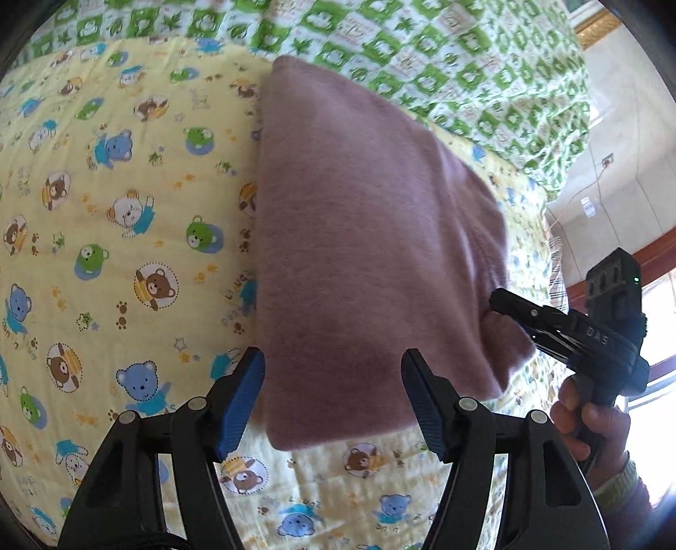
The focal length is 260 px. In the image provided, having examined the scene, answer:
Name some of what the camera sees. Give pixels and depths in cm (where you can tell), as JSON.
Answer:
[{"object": "yellow bear-print blanket", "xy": [105, 211]}, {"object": "small pink knit sweater", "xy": [363, 253], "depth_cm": 13.5}]

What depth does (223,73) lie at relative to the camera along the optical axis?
0.541 ft

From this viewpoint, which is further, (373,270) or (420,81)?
(420,81)

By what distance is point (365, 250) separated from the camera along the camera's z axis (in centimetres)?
13.6

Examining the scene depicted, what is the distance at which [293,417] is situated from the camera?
113mm

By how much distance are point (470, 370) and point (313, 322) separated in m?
0.104

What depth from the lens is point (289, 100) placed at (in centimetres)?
15.8

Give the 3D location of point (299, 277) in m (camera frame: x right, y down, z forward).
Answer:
(-0.016, -0.004, 0.126)

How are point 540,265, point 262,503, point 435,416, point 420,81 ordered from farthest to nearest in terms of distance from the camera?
point 540,265, point 420,81, point 262,503, point 435,416

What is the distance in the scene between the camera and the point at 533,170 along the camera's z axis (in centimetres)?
36.7

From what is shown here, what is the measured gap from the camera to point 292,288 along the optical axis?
0.125 meters

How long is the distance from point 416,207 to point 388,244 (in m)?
0.044

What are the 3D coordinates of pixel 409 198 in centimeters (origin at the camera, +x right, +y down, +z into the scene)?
(5.1, -5.7, 16.2)

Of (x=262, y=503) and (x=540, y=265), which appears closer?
(x=262, y=503)

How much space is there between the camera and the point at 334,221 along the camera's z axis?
136mm

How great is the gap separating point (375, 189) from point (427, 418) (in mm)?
127

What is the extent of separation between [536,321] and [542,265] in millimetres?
418

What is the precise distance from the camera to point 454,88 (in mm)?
239
